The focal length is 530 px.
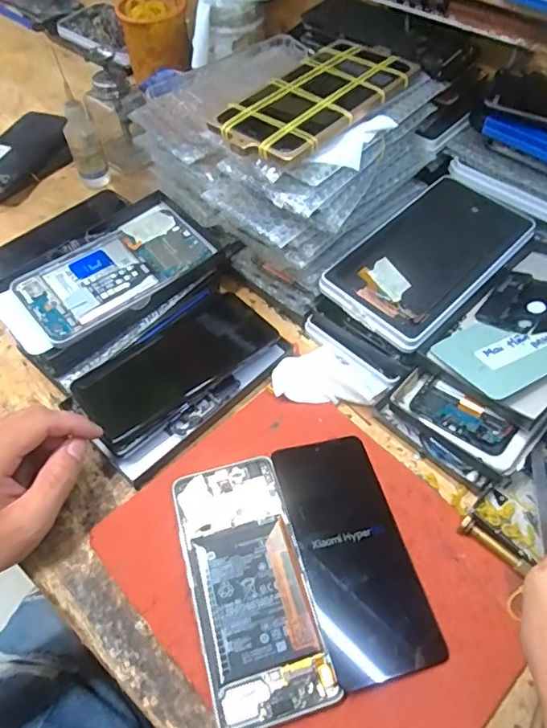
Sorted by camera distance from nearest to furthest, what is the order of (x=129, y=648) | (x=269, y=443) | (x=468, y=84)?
(x=129, y=648) → (x=269, y=443) → (x=468, y=84)

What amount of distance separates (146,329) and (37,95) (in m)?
0.456

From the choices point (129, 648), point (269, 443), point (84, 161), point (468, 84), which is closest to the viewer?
point (129, 648)

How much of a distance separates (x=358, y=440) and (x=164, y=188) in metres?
0.300

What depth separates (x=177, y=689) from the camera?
0.317 m

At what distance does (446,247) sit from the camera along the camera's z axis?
454mm

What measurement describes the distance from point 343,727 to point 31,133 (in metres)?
0.675

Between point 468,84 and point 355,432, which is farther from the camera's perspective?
point 468,84

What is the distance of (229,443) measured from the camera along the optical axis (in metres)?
0.403

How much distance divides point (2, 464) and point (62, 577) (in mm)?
90

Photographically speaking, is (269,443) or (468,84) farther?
(468,84)

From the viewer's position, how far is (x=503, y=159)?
46.0 cm

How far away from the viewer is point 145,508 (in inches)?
14.86

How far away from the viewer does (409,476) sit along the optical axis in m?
0.391

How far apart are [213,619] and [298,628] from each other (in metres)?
0.053

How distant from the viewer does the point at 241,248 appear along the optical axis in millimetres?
495

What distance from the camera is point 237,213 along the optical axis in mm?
412

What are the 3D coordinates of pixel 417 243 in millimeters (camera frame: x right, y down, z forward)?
(124, -103, 456)

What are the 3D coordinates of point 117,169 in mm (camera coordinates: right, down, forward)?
(-180, -224, 610)

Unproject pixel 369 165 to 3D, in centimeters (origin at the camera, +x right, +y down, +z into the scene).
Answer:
(7.4, -15.2, 40.6)

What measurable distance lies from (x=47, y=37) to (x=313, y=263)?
651 millimetres

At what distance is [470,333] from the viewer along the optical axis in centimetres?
41.9
